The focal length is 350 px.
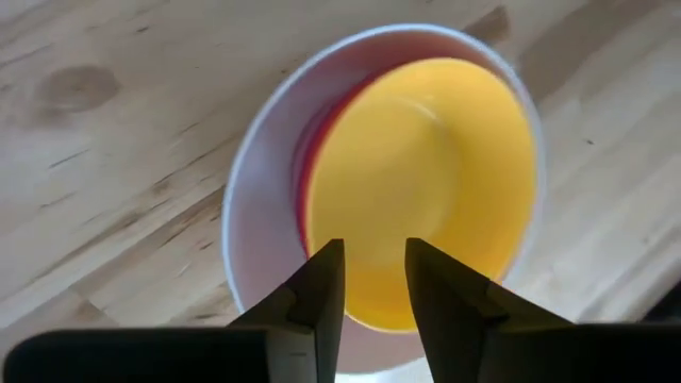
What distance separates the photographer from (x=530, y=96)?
24.5 centimetres

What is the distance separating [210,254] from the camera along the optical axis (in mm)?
183

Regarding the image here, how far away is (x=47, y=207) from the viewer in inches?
5.86

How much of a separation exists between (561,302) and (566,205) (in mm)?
105

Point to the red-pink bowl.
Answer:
[306,160]

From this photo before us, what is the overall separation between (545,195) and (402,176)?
0.161 m

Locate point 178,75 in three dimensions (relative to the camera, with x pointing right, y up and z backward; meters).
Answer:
(-0.077, 0.053, -0.156)

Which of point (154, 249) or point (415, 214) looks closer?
point (154, 249)

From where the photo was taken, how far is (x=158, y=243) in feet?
0.561

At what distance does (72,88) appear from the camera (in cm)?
14.2

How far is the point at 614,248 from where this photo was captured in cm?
34.8

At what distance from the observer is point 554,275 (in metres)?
0.317

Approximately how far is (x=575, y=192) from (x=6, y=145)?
37.1 centimetres

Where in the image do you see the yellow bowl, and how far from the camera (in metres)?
(426, 171), 0.191 metres

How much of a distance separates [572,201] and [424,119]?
0.662 feet

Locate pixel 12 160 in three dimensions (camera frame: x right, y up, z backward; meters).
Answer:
(-0.137, 0.013, -0.140)

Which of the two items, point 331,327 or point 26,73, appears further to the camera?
point 26,73

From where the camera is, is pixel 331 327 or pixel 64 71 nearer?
pixel 331 327

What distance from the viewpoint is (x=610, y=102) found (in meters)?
0.285
